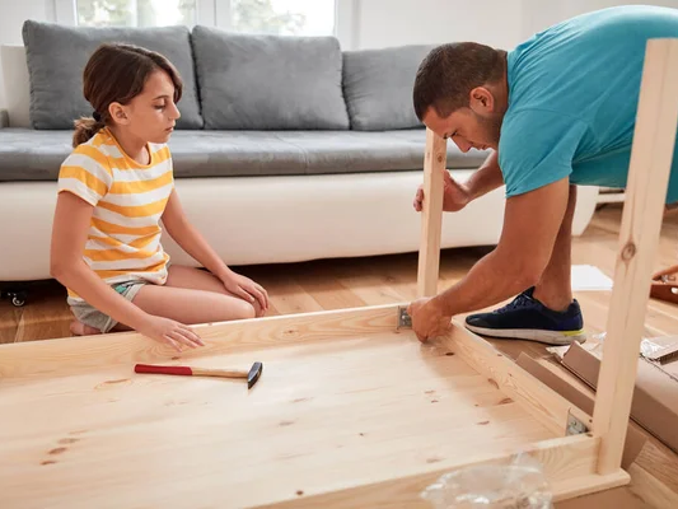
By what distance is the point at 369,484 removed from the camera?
88cm

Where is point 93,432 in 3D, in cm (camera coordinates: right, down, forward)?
(-41, 29, 109)

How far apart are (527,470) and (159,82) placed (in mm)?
1005

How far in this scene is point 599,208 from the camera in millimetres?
3526

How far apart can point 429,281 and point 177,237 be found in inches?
24.7

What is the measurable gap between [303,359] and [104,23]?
7.41ft

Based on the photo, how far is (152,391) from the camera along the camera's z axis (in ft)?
4.01

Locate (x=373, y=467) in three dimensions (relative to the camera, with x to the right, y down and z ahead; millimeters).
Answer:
(53, 329, 1022)

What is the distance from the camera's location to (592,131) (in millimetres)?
1116

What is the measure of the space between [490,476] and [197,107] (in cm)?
198

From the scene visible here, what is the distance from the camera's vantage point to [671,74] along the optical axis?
868 millimetres

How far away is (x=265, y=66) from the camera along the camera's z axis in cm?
262

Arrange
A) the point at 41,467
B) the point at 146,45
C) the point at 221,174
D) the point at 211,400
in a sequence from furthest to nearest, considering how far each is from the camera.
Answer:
the point at 146,45 > the point at 221,174 > the point at 211,400 > the point at 41,467

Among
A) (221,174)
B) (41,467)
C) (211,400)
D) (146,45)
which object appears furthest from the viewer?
(146,45)

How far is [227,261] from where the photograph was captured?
2022 millimetres

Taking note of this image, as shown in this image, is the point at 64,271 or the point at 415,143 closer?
the point at 64,271

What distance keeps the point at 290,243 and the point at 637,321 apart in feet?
4.20

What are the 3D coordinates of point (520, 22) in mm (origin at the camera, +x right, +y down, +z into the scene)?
(987, -1260, 3593)

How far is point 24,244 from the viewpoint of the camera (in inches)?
70.8

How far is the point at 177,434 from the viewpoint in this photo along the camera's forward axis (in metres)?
1.09

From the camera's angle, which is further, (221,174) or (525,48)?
(221,174)

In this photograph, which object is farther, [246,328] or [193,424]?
[246,328]

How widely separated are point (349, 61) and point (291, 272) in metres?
1.09
